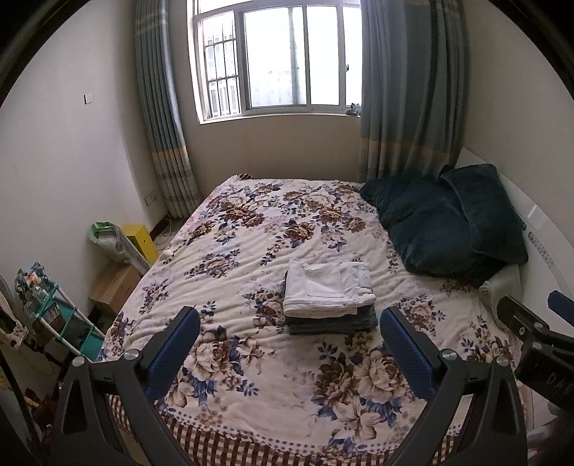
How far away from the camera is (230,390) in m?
0.52

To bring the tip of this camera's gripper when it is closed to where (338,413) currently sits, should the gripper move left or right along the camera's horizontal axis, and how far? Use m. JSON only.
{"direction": "right", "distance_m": 0.143}

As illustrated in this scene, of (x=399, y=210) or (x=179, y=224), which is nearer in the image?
(x=399, y=210)

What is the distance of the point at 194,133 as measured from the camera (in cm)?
164.9

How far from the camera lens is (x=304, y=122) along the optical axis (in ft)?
4.83

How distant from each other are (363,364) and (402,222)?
68.8 centimetres

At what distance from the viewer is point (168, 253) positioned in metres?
1.04

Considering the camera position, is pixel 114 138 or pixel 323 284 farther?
pixel 114 138

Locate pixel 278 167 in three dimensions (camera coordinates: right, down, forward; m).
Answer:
(-0.076, -0.618, 1.751)

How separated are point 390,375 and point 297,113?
5.648 feet

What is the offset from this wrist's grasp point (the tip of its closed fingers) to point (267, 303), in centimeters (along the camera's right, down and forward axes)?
(-7.5, 18.9, 64.7)

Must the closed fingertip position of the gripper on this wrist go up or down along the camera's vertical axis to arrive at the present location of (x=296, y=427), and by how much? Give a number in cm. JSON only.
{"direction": "down", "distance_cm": 46.8}

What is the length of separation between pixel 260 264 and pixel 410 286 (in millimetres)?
652

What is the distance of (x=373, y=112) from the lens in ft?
4.08

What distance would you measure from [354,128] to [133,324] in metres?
1.82

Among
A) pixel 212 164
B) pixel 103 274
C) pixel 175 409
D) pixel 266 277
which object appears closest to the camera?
pixel 175 409

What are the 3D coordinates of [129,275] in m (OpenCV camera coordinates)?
(-1.136, 0.241, 1.255)

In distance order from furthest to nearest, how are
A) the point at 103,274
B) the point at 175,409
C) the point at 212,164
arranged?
the point at 212,164 > the point at 103,274 > the point at 175,409

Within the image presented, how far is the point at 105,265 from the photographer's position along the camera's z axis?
1274mm

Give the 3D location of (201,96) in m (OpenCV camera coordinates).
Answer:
(-0.765, -1.292, 1.521)

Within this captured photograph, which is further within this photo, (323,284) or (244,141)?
(244,141)

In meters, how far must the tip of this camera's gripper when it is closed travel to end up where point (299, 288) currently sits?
0.56

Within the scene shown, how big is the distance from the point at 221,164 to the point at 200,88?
0.76 metres

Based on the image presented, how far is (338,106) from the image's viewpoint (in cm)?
145.7

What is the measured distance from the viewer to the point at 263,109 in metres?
1.54

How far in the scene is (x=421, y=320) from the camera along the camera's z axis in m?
0.67

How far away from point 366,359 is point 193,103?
6.858 ft
